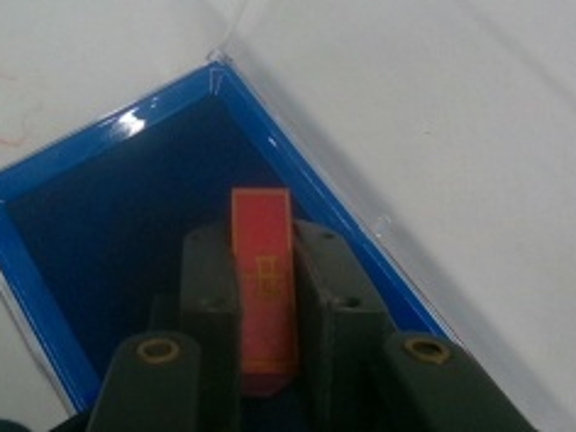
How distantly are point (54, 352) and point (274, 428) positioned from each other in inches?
2.10

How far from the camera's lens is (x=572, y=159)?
181 millimetres

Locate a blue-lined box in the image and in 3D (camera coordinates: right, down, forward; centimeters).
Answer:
(64, 237), at (-5.6, 0.5, 12.7)

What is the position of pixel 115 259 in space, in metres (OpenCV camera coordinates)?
(-0.043, 0.011, 0.128)

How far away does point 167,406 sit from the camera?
59mm

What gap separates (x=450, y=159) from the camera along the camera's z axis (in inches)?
6.85

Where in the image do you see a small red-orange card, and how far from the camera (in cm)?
[262, 277], 9.3 cm

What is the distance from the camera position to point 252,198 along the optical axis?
102 millimetres

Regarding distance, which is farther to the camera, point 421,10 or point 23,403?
point 421,10

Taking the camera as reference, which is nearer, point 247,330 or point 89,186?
point 247,330

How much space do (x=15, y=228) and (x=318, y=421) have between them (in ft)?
0.30

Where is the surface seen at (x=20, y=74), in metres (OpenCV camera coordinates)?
(-0.086, -0.046, 0.162)

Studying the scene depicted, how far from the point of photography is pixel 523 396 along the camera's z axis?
5.81 inches

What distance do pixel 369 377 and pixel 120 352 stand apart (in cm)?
3.4

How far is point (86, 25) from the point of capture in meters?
0.17

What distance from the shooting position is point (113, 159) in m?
0.14

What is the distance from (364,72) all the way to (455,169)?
44 mm

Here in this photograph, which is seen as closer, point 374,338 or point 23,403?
point 374,338

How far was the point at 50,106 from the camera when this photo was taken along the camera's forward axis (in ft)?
0.52
